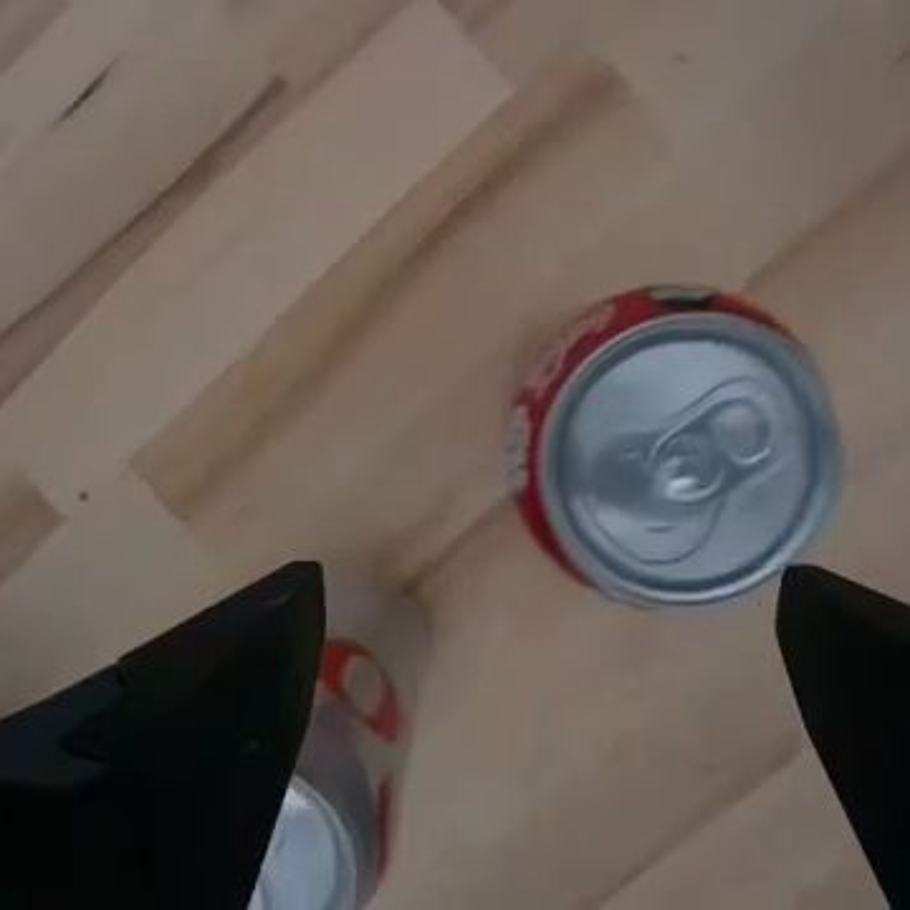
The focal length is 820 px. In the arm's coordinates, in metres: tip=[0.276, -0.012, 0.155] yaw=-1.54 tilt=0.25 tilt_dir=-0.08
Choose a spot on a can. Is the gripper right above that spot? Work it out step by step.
Can: at (671, 430)
Where the gripper would land: (531, 539)
Offset right in the image ≈ 0.025 m
Offset up in the image ≈ 0.020 m
Image right, in the arm's axes = (cos(yaw), sin(yaw)) = (cos(-1.54), sin(-1.54)) = (0.031, -1.000)
Image up, in the arm's axes = (-sin(yaw), cos(yaw)) = (1.000, 0.031)
Move = offset right * image right + offset up * image up = 0.025 * (0.031, -1.000) + 0.020 * (1.000, 0.031) = (0.021, -0.024) m
Goal = tip + move = (0.276, -0.012) + (0.021, -0.024) = (0.297, -0.036) m
Distance to move = sqrt(0.021^2 + (-0.024)^2) = 0.032 m
Lined up (within 0.02 m)? 0.032 >= 0.02, so no
